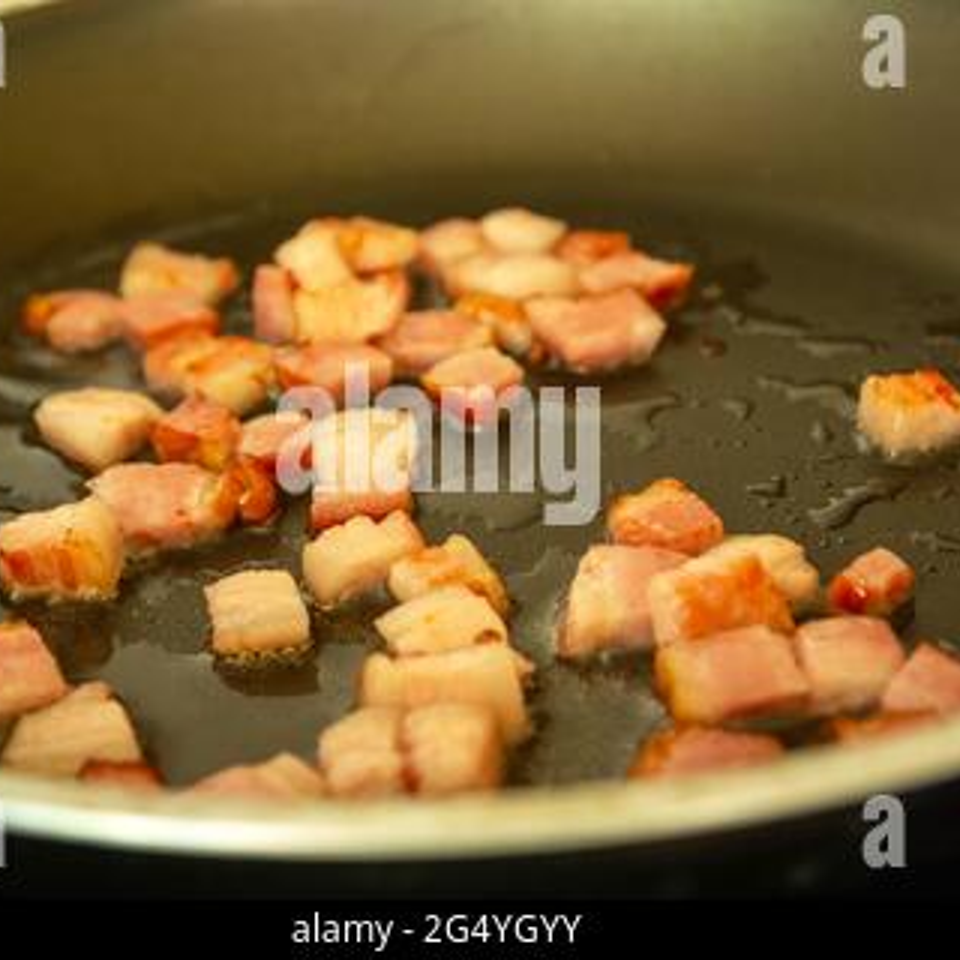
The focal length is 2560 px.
Question: How much length does the diced bacon cube @ (451, 685) have?
Answer: Around 2 cm

Question: Where along the depth axis is the diced bacon cube @ (451, 685), counting from the camera?
Answer: Around 30 cm

